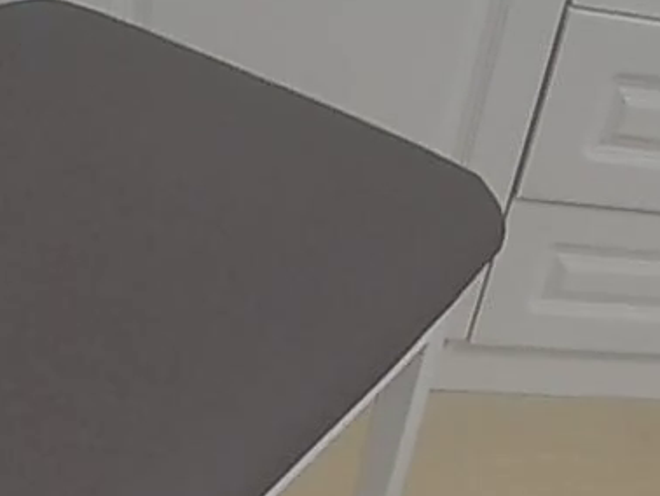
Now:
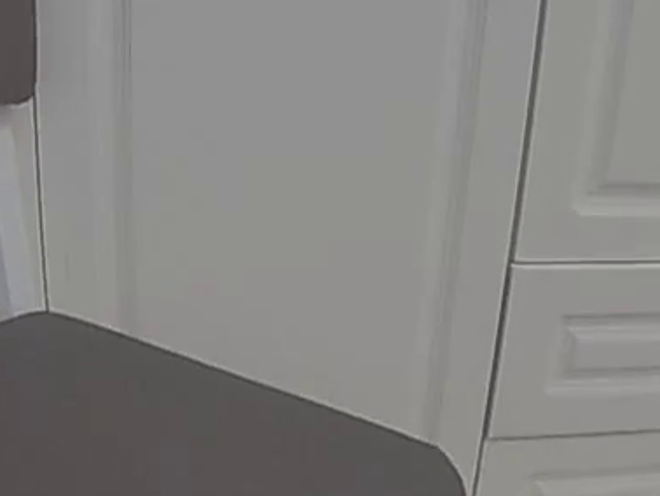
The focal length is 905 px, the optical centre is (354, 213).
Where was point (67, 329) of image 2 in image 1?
[75, 17]
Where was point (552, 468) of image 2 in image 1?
[579, 241]
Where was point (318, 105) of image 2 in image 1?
out of view
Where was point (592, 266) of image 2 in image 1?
[655, 24]
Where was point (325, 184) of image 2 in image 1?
out of view
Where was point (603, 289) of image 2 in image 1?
out of view
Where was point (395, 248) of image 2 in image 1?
out of view
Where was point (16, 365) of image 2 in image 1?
[14, 51]
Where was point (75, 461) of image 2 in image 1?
[68, 146]
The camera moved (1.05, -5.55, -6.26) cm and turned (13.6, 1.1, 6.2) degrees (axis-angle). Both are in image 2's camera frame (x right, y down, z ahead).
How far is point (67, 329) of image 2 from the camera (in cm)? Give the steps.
Same point in image 1: (75, 17)
Lens distortion: too large to triangulate
Depth by eye: about 64.4 cm
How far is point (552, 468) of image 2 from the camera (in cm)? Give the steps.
Same point in image 1: (579, 241)
Lens distortion: too large to triangulate
Depth by eye: about 88.4 cm
